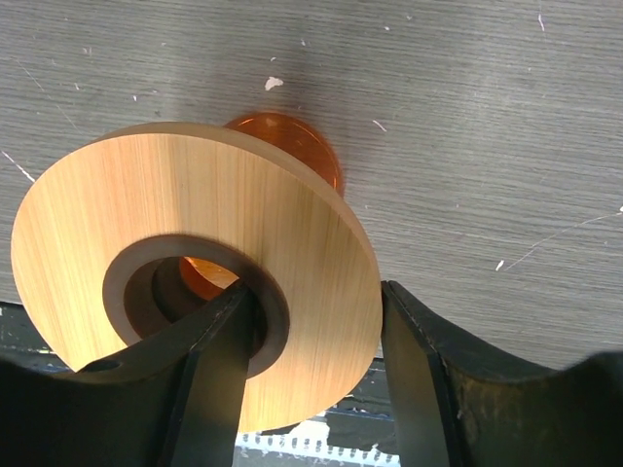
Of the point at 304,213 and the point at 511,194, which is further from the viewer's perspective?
the point at 511,194

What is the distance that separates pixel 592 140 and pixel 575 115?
0.062ft

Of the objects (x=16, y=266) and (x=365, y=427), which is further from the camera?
(x=365, y=427)

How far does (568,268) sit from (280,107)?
0.698 ft

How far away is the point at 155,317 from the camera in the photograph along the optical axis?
15.1 centimetres

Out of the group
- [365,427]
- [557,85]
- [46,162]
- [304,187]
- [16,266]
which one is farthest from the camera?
[365,427]

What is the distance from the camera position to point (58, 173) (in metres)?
0.118

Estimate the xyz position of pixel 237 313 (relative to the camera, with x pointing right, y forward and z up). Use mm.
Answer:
(-21, 119, -23)

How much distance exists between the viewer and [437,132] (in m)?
0.241

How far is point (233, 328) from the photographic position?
0.372 ft

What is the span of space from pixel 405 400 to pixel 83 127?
251 millimetres

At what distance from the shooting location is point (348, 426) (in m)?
0.360

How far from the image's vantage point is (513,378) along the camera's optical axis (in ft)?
0.203

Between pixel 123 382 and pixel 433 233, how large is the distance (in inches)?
9.43

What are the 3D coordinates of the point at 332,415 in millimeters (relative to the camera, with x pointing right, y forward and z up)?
(18, 355, -155)

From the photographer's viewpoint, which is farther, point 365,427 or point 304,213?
point 365,427

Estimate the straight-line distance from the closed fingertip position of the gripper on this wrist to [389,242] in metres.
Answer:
0.138

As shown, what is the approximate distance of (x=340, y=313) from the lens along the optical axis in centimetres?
13.1

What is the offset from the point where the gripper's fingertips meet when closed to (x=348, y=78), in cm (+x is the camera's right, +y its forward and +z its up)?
(1.9, 8.4, 10.6)

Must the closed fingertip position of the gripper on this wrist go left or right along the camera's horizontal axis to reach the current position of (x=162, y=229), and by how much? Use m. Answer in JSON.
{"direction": "left", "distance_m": 0.045}

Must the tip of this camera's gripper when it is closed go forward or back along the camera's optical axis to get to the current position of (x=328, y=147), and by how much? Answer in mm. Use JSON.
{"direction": "forward", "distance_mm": 98}

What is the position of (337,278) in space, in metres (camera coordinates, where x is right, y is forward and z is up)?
(0.008, 0.126, -0.014)

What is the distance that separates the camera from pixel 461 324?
302 mm

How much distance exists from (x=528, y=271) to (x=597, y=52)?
136 millimetres

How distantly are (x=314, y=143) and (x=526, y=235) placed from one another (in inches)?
5.78

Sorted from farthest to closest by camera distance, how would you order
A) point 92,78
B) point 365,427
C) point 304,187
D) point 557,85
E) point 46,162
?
point 365,427, point 46,162, point 92,78, point 557,85, point 304,187

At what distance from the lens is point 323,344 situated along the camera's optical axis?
13.7 centimetres
